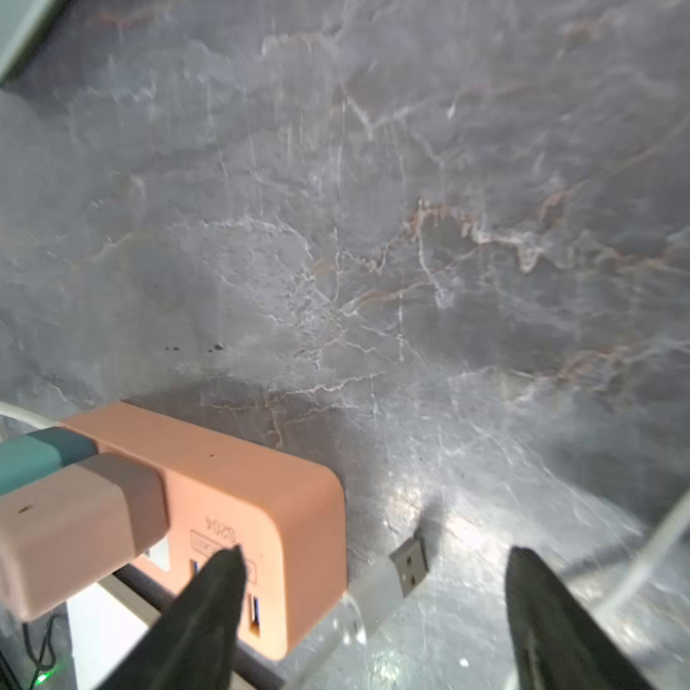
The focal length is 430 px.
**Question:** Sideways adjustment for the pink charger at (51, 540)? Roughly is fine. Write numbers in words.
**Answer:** Ninety-nine millimetres left.

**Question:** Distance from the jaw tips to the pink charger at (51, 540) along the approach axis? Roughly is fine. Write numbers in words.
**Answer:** Twenty-five millimetres.

